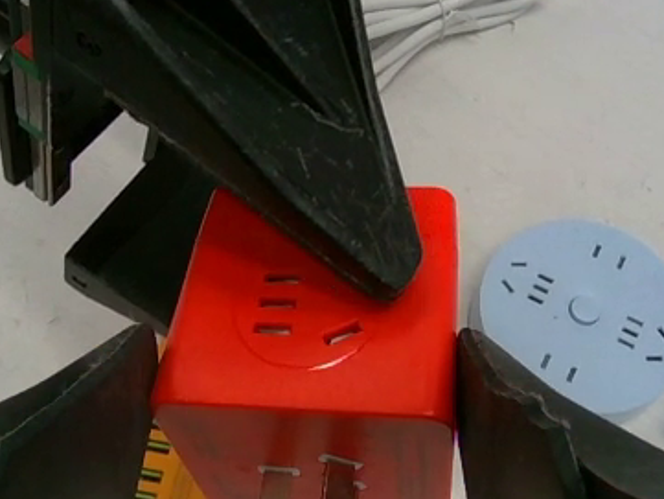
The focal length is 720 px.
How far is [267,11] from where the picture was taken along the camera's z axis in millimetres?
146

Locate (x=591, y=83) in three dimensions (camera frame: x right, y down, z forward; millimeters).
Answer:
(159, -102, 443)

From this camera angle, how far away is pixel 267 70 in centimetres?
14.1

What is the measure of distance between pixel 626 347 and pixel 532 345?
4.3 centimetres

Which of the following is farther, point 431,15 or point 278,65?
point 431,15

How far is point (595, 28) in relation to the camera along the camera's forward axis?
465 mm

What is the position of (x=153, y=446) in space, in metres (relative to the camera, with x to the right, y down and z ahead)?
(-0.076, 0.084, 0.306)

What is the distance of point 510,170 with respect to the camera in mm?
412

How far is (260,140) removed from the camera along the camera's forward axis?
0.134m

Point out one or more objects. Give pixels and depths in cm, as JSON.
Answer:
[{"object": "light blue round socket", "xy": [583, 312], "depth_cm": 33.6}]

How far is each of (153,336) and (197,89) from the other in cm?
5.3

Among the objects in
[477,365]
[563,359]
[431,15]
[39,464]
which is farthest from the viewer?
[431,15]

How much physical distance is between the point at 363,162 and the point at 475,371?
0.046m

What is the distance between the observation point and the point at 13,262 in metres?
0.386

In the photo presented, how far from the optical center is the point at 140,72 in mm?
125

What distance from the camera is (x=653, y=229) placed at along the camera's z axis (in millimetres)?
392

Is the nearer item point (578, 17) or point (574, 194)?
point (574, 194)

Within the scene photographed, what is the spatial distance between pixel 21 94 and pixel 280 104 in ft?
0.194
